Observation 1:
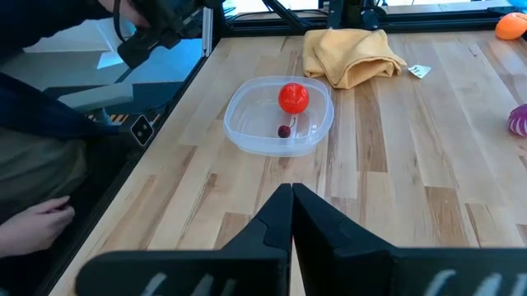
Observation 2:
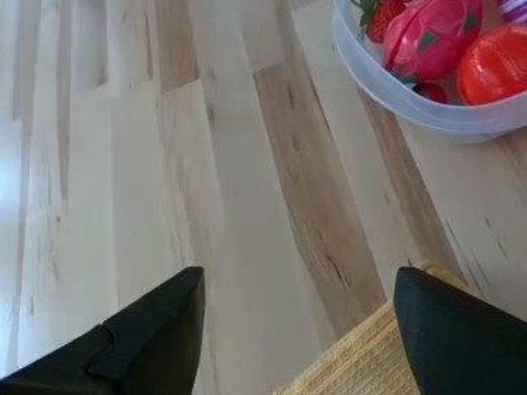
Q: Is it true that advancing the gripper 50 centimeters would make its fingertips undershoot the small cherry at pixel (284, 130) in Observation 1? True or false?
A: False.
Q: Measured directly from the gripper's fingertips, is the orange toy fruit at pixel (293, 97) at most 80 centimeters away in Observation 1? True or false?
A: True.
